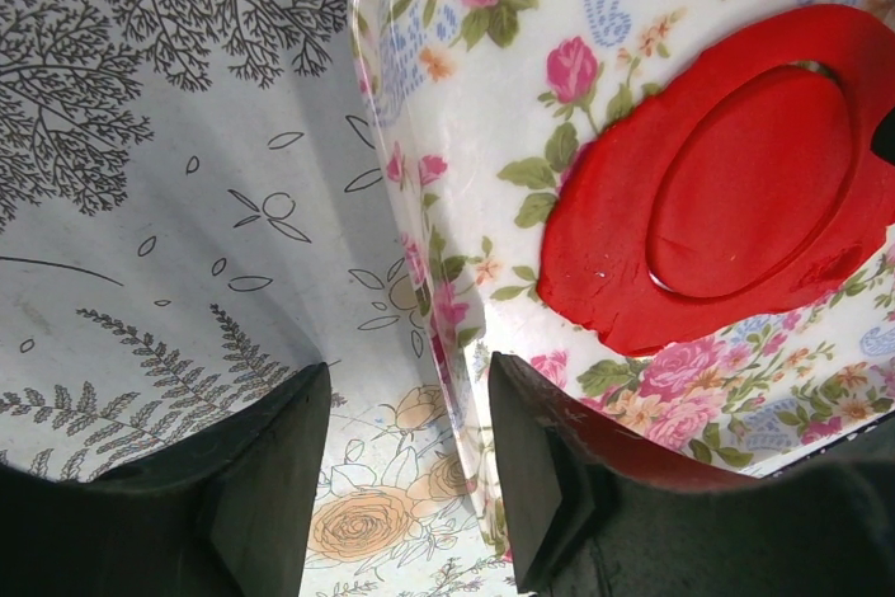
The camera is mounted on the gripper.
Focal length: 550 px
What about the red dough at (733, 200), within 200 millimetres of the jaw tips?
yep
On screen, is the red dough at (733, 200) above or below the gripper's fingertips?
above
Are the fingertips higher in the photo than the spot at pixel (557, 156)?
nope
